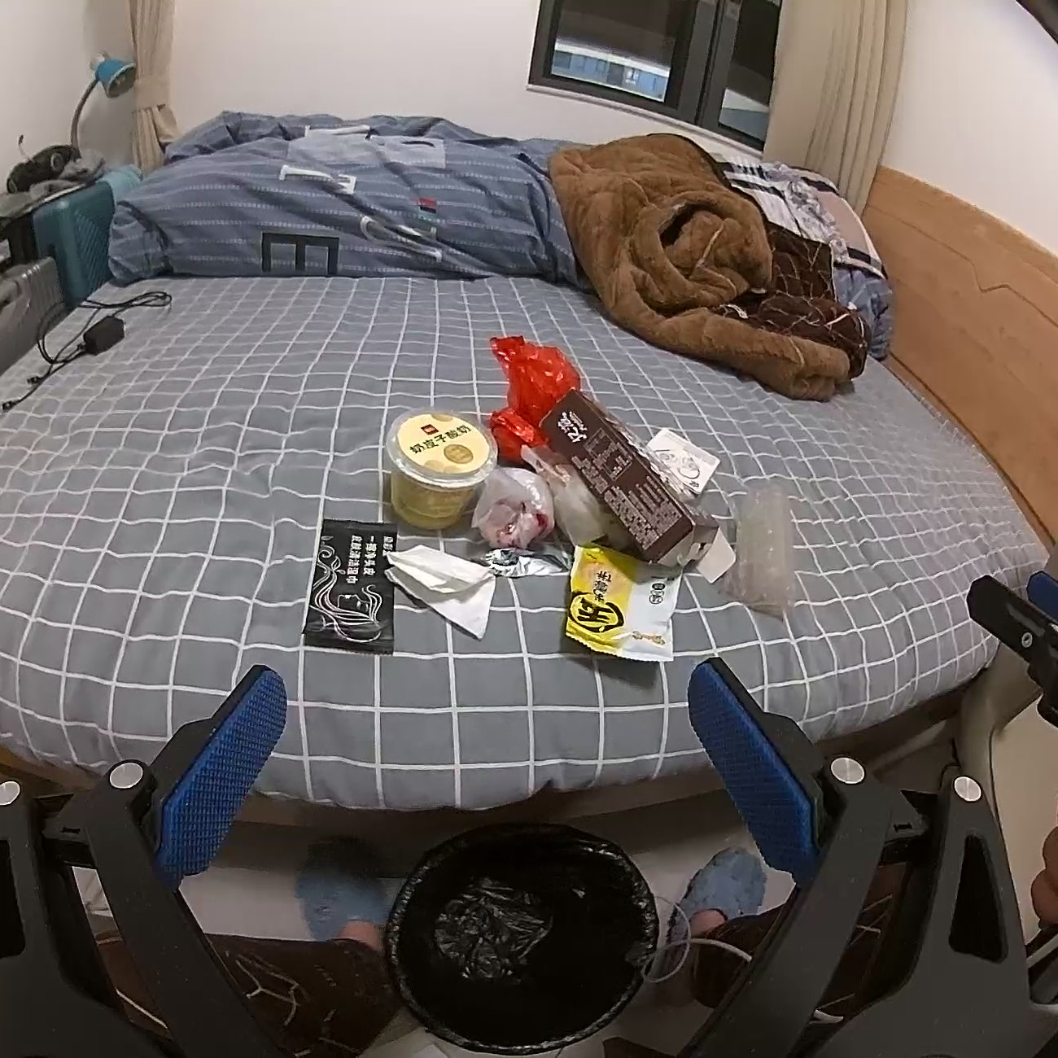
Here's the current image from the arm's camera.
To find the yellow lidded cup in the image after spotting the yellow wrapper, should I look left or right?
Left.
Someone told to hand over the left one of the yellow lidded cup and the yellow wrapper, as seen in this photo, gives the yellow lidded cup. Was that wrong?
No.
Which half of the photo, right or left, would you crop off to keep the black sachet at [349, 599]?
Right.
